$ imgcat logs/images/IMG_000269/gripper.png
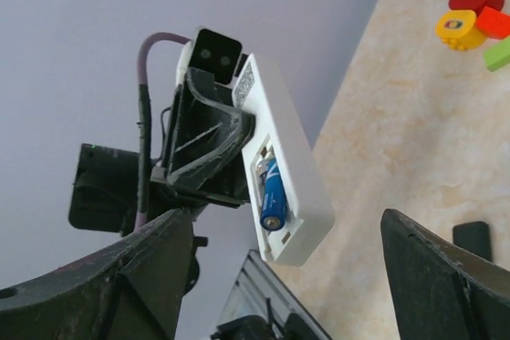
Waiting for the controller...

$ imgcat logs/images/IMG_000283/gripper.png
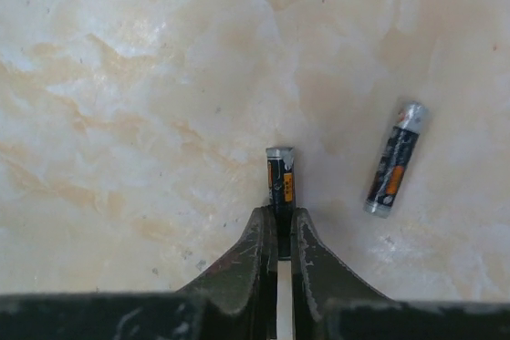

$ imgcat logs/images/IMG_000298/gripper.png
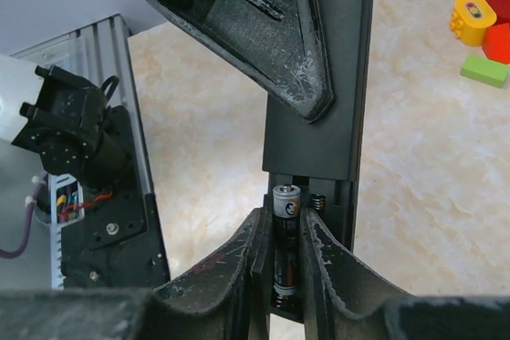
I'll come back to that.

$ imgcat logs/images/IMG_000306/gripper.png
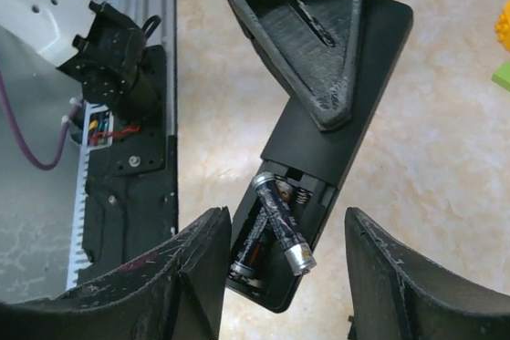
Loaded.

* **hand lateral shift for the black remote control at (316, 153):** Right 1.3cm
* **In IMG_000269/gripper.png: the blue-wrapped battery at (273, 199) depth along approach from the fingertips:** 1.7cm
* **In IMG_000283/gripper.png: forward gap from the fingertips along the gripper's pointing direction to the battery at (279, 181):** 0.9cm
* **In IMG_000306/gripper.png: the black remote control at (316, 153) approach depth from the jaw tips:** 3.0cm
